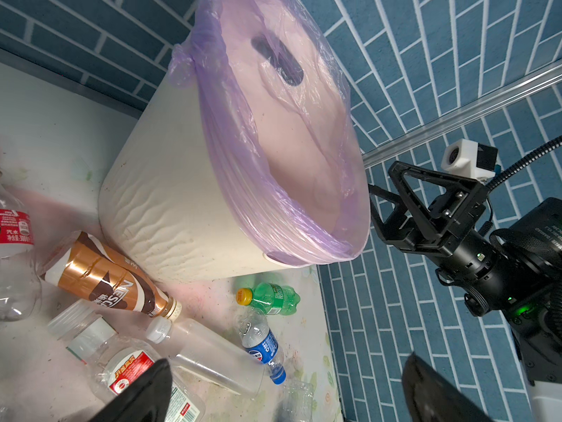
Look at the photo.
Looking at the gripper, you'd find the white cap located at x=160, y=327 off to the left in this shot.
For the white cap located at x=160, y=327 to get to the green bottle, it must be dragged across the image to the right.
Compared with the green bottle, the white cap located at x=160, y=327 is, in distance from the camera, closer.
